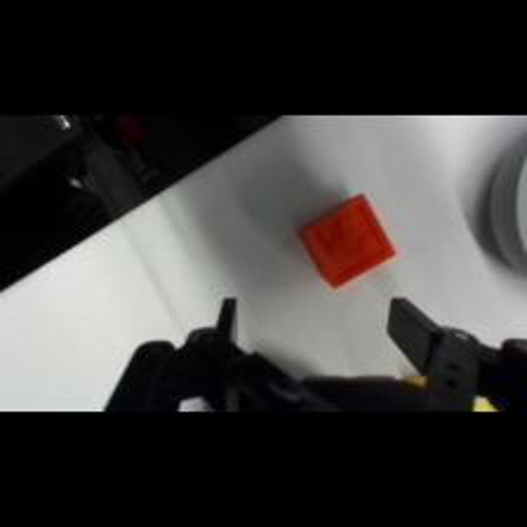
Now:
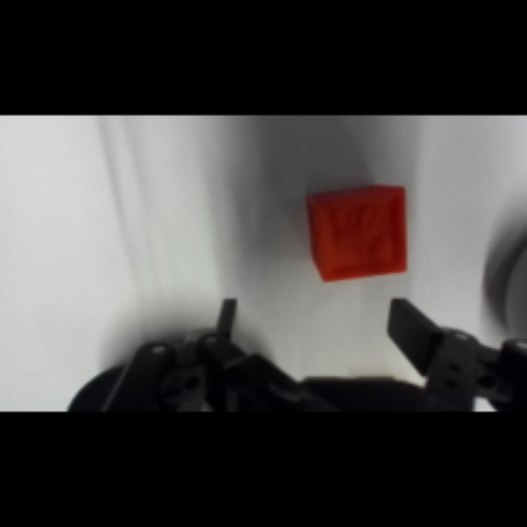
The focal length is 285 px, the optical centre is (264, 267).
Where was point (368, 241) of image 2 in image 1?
[354, 243]
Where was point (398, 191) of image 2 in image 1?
[360, 198]
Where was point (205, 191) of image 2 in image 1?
[217, 257]
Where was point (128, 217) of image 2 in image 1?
[165, 300]
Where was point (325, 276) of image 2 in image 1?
[334, 283]
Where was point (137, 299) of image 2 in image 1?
hidden
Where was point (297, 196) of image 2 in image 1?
[289, 233]
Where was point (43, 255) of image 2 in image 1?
[109, 357]
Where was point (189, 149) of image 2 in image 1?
[195, 231]
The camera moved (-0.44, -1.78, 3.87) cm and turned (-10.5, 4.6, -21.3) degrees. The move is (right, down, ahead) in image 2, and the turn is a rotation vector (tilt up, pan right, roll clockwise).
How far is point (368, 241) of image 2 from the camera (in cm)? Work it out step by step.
Match in image 1: (354, 243)
Lens distortion: small
Without the rotation = (354, 243) rotated by (10.5, -4.6, 21.3) degrees = (344, 222)
Shift in x = 344 − 368 = -24 px
Pixels from centre = 344 − 264 = 80 px
Depth = (focal length × move right − pixels from centre × move ahead) ÷ shift = (285 × (-0.44) − 80 × 3.87) ÷ (-24) = (-125.4 − 309.6) ÷ (-24) = -435 ÷ (-24) = 18.1 cm
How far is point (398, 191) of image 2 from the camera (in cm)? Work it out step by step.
Match in image 1: (360, 198)
Lens distortion: small
Without the rotation = (360, 198) rotated by (10.5, -4.6, 21.3) degrees = (368, 181)
Shift in x = 368 − 398 = -30 px
Pixels from centre = 368 − 264 = 104 px
Depth = (focal length × move right − pixels from centre × move ahead) ÷ shift = (285 × (-0.44) − 104 × 3.87) ÷ (-30) = (-125.4 − 402.48) ÷ (-30) = -527.88 ÷ (-30) = 17.6 cm
